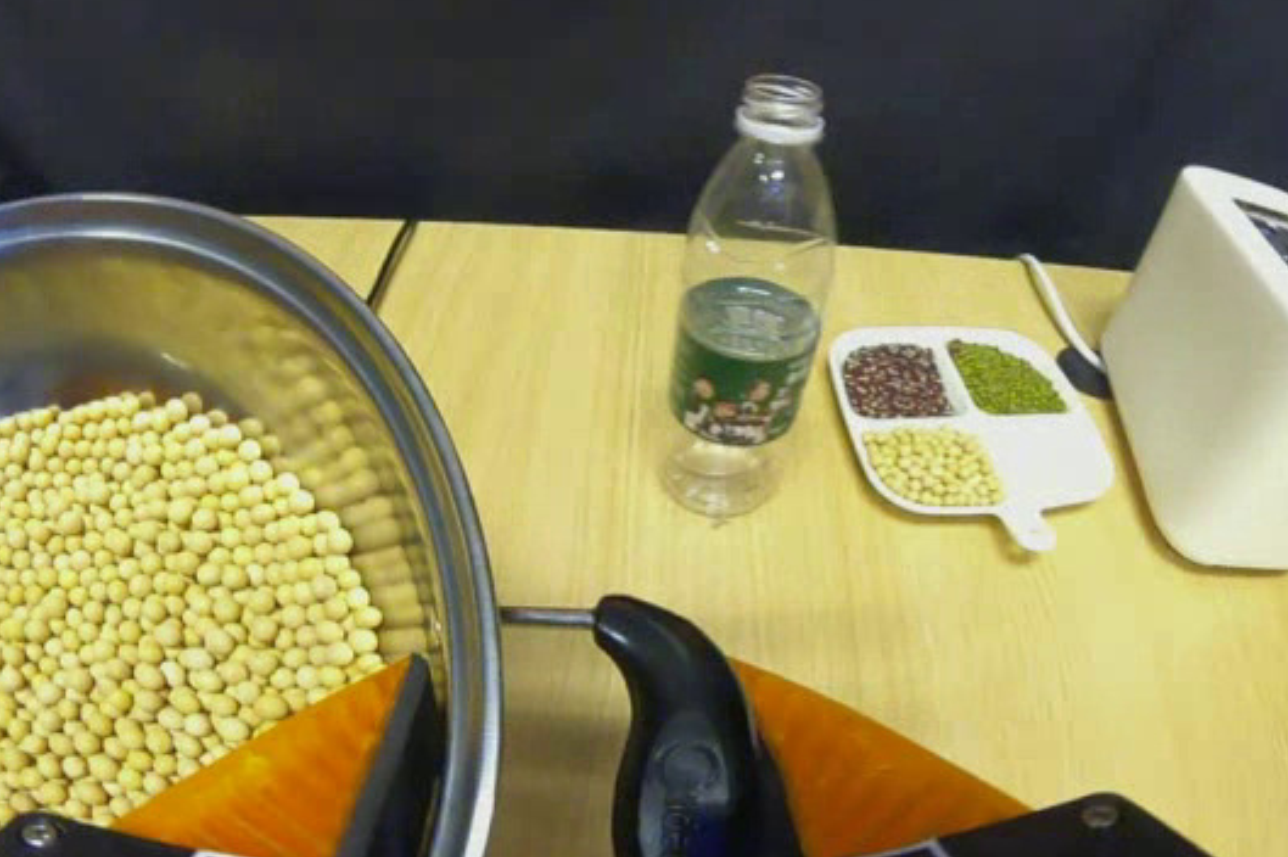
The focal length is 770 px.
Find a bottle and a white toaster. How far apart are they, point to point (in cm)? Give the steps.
Bottle: pixel (760, 222), depth ≈ 25.9 cm
White toaster: pixel (1216, 400), depth ≈ 26.5 cm
Offset in the image plane ≈ 25.1 cm
Depth offset = 26.5 − 25.9 = 0.6 cm
Total distance = √(offset in the image plane² + depth offset²) = √(25.1² + 0.6²) = 25.1 cm
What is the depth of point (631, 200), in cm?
62.8
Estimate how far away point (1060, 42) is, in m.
0.468
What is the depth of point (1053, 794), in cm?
20.5
